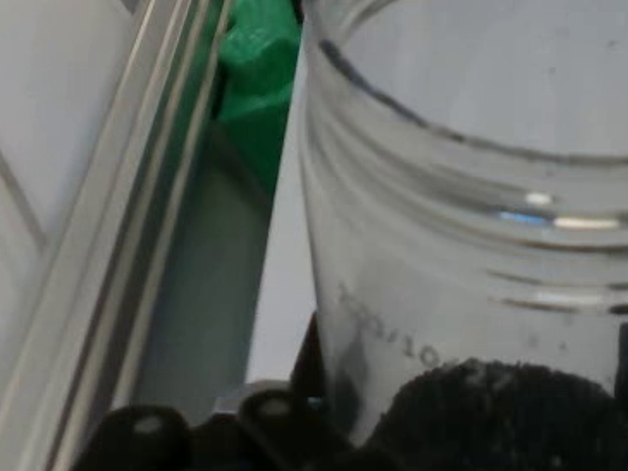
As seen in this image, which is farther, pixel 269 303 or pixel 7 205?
pixel 7 205

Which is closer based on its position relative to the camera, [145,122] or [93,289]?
[93,289]

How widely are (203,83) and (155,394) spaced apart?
0.245 metres

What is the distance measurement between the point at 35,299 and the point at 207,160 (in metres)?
0.250

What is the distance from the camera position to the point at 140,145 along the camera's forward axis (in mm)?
710

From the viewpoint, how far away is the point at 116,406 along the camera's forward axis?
0.608 m

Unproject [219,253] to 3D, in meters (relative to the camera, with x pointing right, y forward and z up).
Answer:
(-0.077, 0.847, -0.015)

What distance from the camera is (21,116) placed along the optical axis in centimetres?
71.1

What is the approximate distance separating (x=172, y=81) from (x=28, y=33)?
0.109 m

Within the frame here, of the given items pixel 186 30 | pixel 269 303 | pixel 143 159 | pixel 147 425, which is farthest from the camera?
pixel 186 30

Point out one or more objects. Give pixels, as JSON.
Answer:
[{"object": "jar", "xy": [554, 195]}]

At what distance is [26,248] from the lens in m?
0.678

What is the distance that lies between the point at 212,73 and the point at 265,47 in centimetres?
5.0

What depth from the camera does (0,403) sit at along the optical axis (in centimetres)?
59.7

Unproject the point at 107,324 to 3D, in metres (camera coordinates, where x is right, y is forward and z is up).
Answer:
(-0.122, 0.618, -0.052)

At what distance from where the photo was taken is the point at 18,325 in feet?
2.101

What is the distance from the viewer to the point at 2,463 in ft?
1.837

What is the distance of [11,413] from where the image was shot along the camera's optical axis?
0.583 meters
